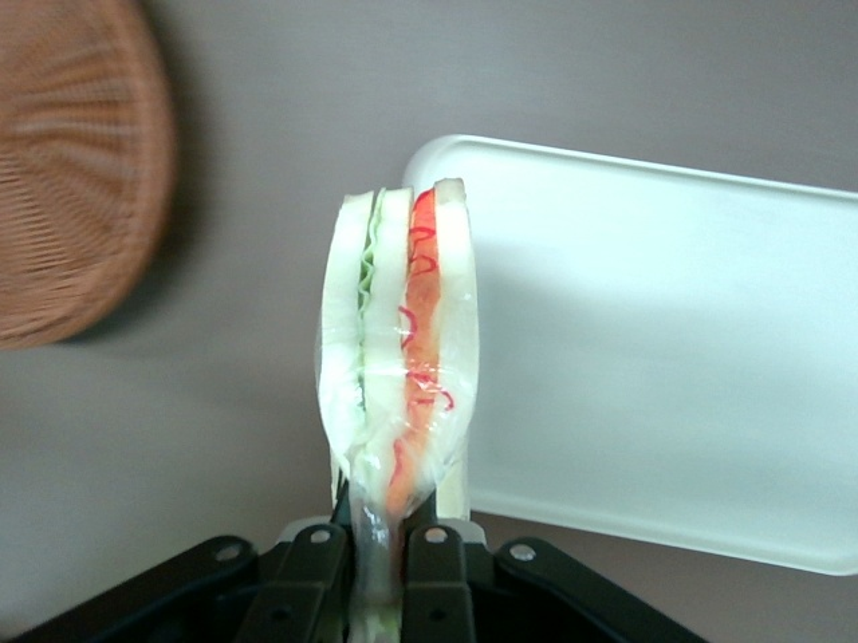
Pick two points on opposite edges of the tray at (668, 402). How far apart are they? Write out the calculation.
Physical size: about 26.7 cm
Edges: (607, 532), (662, 165)
Apparent size = sqrt((662 - 607)^2 + (532 - 165)^2) = 371 px
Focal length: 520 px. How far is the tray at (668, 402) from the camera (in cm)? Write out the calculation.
Depth = focal length * physical size / apparent size = 520 * 26.7 / 371 = 37.4 cm
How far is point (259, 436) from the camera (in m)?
0.409
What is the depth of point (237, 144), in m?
0.343
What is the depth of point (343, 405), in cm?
14.8
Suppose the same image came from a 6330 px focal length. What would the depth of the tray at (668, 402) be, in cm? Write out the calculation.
Depth = focal length * physical size / apparent size = 6330 * 26.7 / 371 = 455.6 cm
